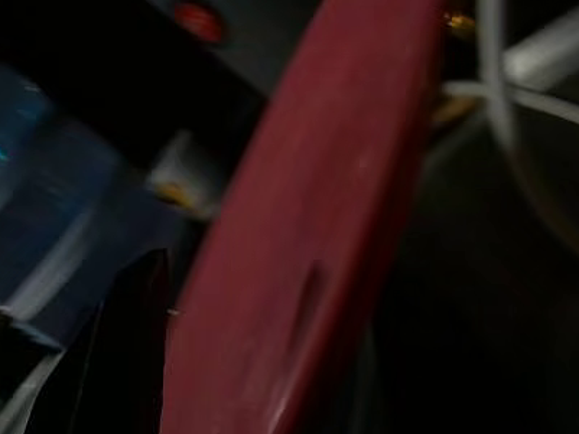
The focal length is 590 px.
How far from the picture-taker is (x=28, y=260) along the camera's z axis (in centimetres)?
56.6

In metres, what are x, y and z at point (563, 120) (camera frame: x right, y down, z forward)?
(0.167, -0.060, 0.374)

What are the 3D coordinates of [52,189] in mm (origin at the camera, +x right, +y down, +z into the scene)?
(-245, -28, 580)

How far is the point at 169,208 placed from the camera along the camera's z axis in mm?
648

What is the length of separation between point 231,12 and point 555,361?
0.319 m

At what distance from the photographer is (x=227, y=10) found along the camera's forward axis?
0.364 metres

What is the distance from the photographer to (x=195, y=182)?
0.617 metres

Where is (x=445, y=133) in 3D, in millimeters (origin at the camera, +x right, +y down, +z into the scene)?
(107, -59, 413)

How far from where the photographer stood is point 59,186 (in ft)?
1.957

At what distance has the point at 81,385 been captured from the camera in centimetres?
7.5

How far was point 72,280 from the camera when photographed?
0.577 meters

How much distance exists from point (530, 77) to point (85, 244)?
429 mm

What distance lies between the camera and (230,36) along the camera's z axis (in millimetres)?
379

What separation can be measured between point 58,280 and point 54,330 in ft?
0.183

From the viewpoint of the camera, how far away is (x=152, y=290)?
9.9cm
